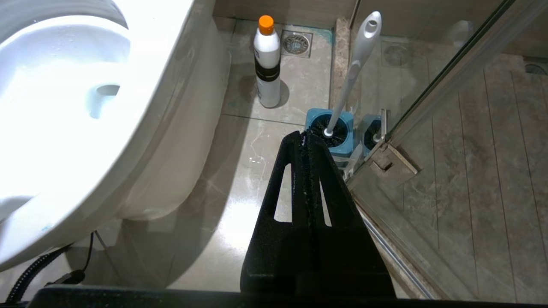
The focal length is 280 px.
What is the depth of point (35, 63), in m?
0.496
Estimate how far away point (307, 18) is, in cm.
89.4
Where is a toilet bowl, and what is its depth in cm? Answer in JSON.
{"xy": [114, 64], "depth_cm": 53.8}
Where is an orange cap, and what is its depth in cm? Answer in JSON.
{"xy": [265, 20], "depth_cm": 57.9}
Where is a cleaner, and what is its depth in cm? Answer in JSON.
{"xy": [267, 39], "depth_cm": 60.0}
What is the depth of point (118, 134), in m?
0.331
